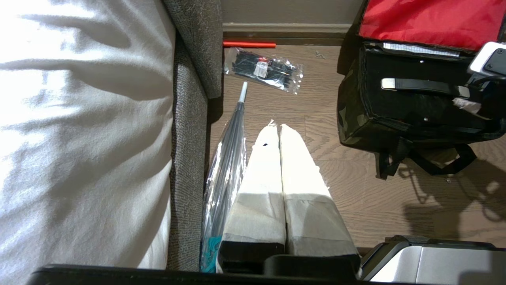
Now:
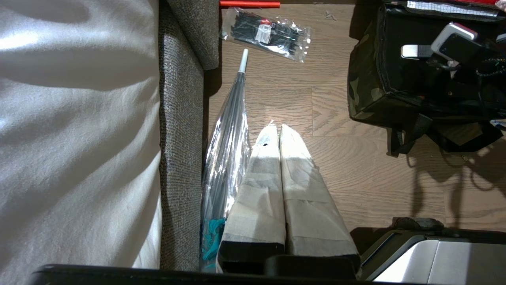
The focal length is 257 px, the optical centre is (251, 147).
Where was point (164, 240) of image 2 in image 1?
[171, 241]
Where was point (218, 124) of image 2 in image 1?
[219, 148]
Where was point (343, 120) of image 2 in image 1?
[334, 146]
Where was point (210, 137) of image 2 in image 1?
[211, 161]
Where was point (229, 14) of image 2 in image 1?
[231, 53]
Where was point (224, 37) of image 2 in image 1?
[226, 72]
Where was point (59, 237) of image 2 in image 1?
[99, 206]
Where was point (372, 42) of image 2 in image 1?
[356, 76]
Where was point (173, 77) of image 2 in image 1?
[184, 99]
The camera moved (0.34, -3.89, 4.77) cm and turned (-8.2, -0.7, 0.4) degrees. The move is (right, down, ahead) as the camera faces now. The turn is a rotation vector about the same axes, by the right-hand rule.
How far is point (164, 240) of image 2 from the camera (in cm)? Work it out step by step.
Same point in image 1: (171, 241)
Lens distortion: small
With the camera's turn undone = (171, 241) rotated by (8.2, 0.7, -0.4) degrees = (178, 201)
Parallax in y = 201 - 240 = -39 px
Pixels from centre = 201 - 147 = 54 px
Depth = (focal length * move down - pixels from centre * move ahead) / parallax = (257 * (-3.89) - 54 * 4.77) / (-39) = (-999.73 - 257.58) / (-39) = -1257.31 / (-39) = 32.2 cm
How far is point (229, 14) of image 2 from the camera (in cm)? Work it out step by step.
Same point in image 1: (231, 53)
Lens distortion: small
With the camera's turn undone = (231, 53) rotated by (8.2, 0.7, -0.4) degrees = (232, 9)
Parallax in y = 9 - 14 = -5 px, too small to triangulate
Estimated depth ~ 69.3 cm
